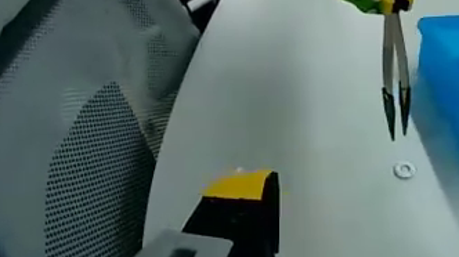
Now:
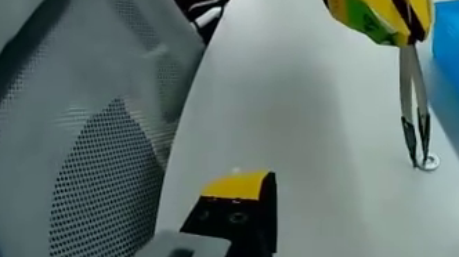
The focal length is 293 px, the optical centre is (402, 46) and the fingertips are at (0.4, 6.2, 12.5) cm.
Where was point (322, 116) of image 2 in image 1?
[307, 115]
